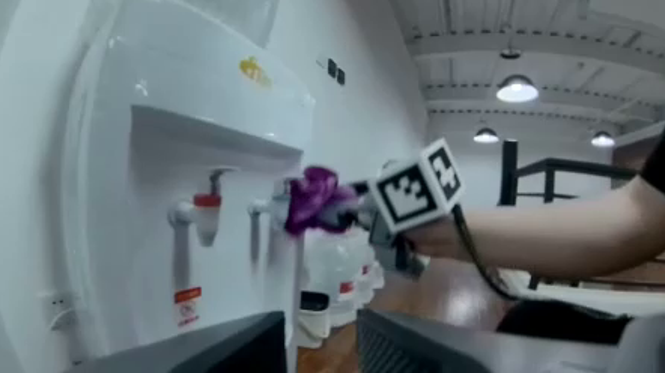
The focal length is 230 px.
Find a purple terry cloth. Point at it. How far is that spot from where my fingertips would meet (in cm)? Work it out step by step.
Where the fingertips would meet: at (322, 305), depth ≈ 11.0 cm
Purple terry cloth: at (316, 193), depth ≈ 30.9 cm
Ahead = object depth − fingertip depth = 30.9 − 11.0 = 19.9 cm
Right of the fingertips ≈ 0.6 cm
Down from the fingertips ≈ -6.5 cm
Total distance = √(ahead² + right² + down²) = √(19.9² + 0.6² + (-6.5)²) = 20.9 cm
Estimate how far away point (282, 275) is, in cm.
36.8
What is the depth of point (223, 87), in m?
0.194
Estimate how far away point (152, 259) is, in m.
0.184
